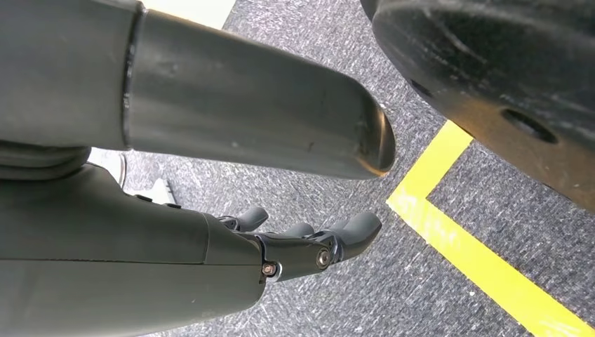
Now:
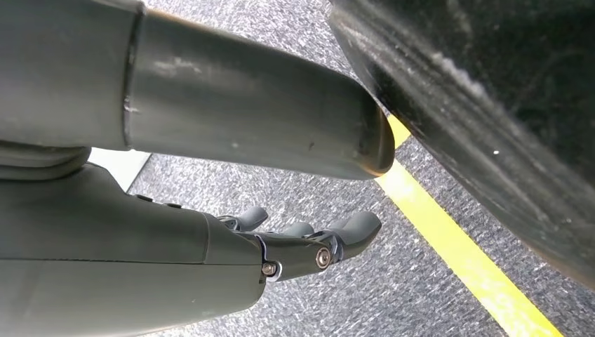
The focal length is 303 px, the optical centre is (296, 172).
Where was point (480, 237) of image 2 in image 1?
[549, 284]
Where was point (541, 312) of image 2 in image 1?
out of view
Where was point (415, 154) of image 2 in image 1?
[452, 197]
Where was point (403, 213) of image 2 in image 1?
[451, 263]
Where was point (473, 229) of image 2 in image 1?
[539, 274]
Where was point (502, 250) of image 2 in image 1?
[582, 298]
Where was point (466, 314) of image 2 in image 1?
out of view
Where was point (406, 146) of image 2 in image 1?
[441, 189]
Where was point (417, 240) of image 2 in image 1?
[472, 293]
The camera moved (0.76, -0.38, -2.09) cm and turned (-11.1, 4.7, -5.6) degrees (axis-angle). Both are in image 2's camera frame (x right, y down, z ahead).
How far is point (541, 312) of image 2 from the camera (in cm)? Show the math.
Same point in image 1: out of view, so can't triangulate
Depth by eye ≈ 55.3 cm
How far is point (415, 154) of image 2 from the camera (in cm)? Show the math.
Same point in image 1: (452, 197)
Lens distortion: small
Corrected for the turn = (452, 197) rotated by (11.1, -4.7, 5.6) degrees = (421, 152)
Disparity in x = 421 - 415 = 6 px, too small to triangulate
Depth by eye ≈ 71.0 cm
